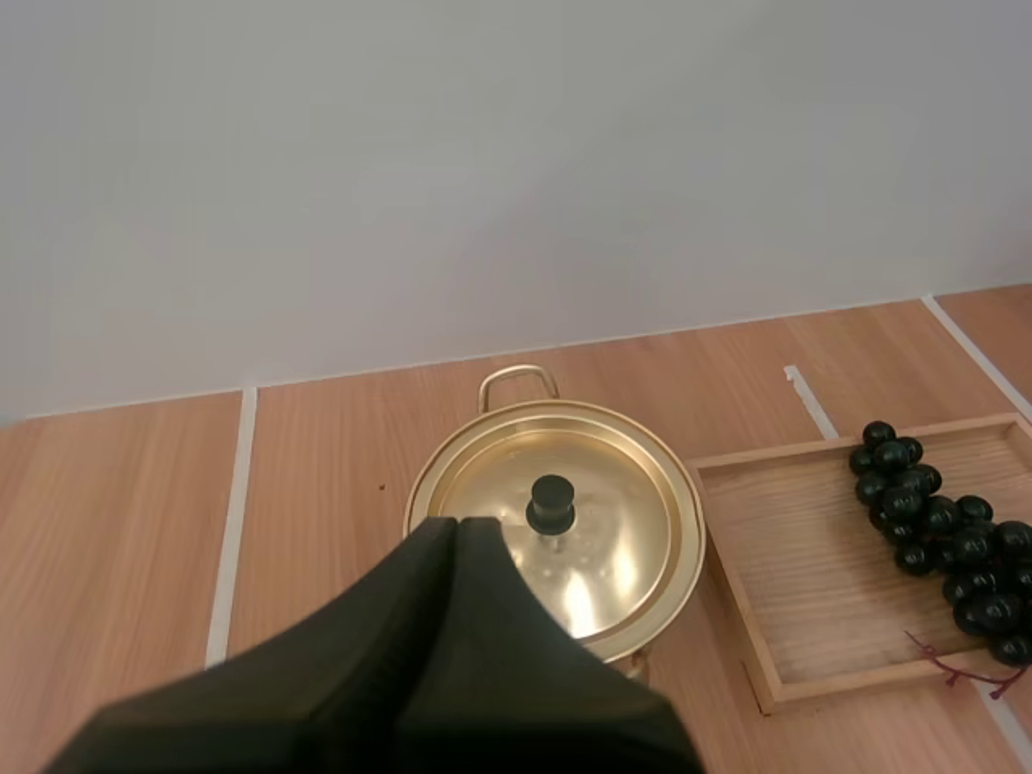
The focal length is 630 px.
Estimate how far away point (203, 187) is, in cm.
38.5
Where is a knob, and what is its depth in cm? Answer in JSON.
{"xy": [552, 505], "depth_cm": 33.3}
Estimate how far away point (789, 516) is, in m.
0.43
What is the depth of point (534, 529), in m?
0.35
